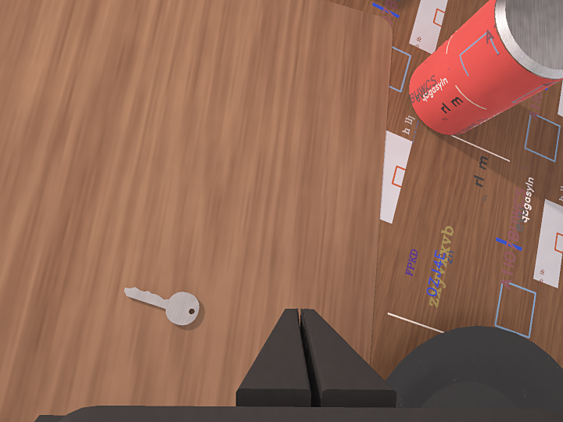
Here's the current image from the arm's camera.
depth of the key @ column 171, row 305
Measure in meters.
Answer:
0.270m
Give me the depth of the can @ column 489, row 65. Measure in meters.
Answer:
0.265m
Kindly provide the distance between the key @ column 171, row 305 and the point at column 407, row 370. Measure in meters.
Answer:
0.176m
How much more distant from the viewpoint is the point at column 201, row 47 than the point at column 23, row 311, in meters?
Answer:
0.062m
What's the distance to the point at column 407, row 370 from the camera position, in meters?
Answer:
0.286m
